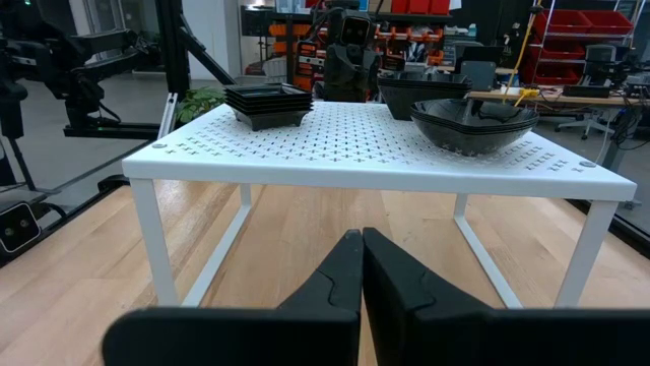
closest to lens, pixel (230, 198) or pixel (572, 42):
Pixel (230, 198)
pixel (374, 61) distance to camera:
53.0 cm
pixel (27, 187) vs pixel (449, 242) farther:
Pixel (27, 187)
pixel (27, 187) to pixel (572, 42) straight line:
444.2 cm
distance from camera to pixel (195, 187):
52.6 cm
